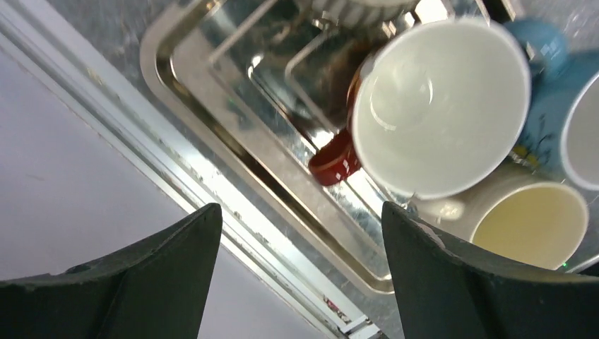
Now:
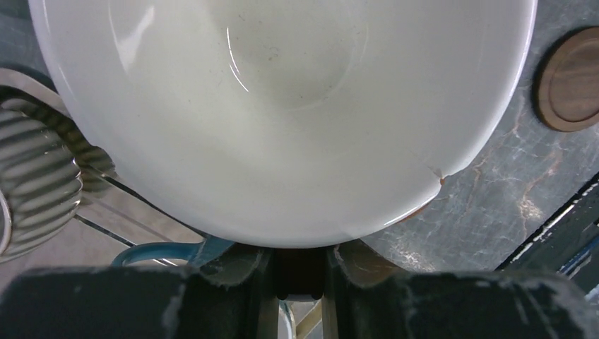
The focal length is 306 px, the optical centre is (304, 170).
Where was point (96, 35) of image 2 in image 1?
out of view
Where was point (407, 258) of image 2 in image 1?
out of view
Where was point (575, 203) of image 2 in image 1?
out of view
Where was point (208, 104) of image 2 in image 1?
out of view
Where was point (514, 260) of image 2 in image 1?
out of view
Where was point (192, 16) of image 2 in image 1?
out of view
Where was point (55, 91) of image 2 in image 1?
out of view
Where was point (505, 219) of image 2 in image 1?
out of view
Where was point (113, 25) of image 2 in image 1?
out of view
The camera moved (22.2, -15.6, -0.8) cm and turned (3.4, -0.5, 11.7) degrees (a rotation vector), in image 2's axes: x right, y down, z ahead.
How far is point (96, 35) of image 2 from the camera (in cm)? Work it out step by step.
Match in image 1: out of view, so can't triangulate
Depth by eye: about 8.7 cm
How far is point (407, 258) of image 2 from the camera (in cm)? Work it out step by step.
Match in image 1: out of view, so can't triangulate
Depth by eye: about 30.9 cm
